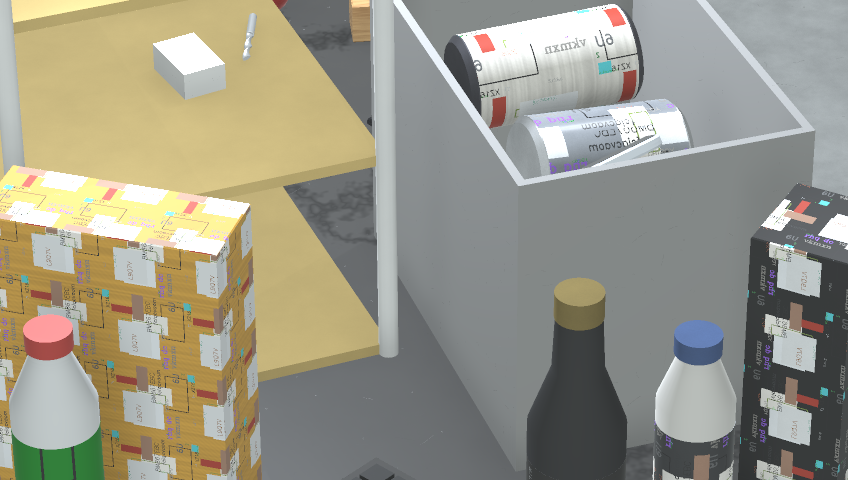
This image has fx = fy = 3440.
[INFO] point (164, 389) distance from lens (cm): 213
[INFO] depth reading for the can located at (548, 64) (cm): 228
[INFO] camera depth of the block located at (189, 66) (cm): 233
[INFO] point (35, 258) depth estimate (cm): 210
[INFO] the bottle located at (577, 396) z distance from camera (cm): 202
